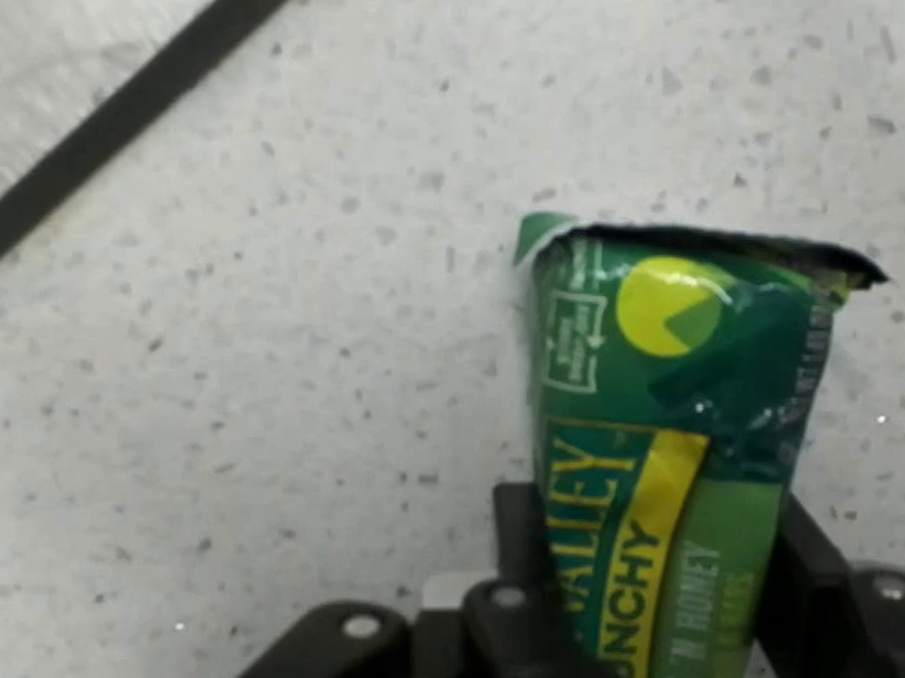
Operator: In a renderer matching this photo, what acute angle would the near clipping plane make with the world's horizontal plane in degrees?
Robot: 9 deg
